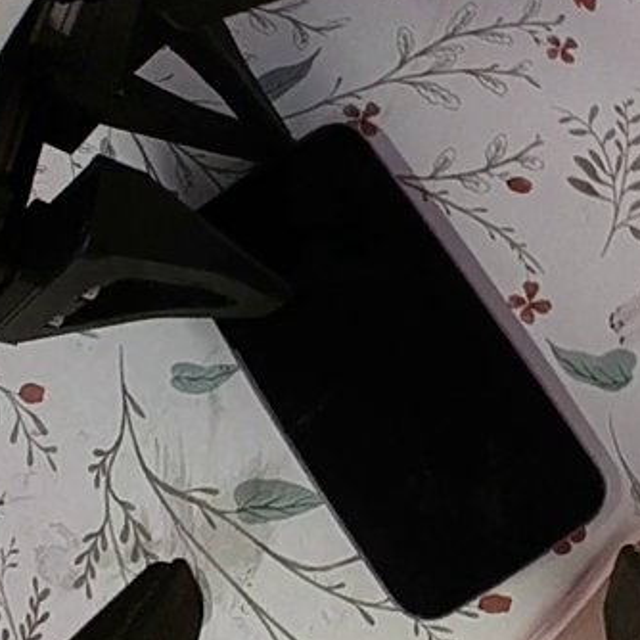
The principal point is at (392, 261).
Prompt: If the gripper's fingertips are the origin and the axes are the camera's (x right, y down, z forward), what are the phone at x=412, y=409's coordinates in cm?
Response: (0.5, -0.9, 9.2)

